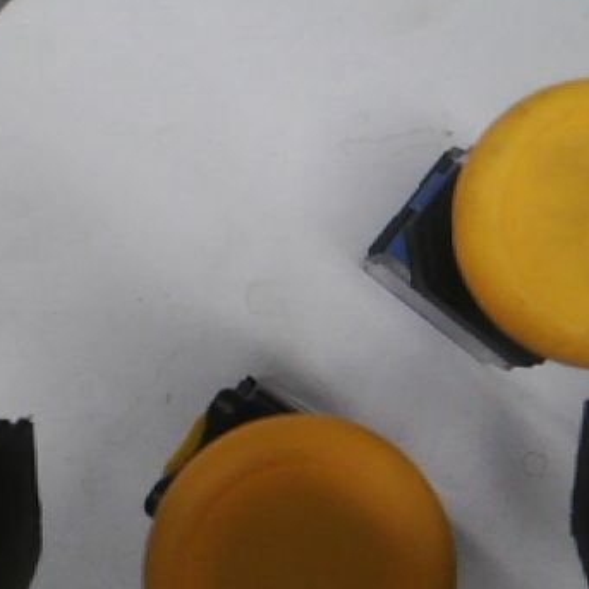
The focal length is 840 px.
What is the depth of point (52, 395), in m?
0.179
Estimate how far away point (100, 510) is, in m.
0.177
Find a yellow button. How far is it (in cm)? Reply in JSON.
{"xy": [301, 562], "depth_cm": 10.4}
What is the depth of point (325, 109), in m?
0.188
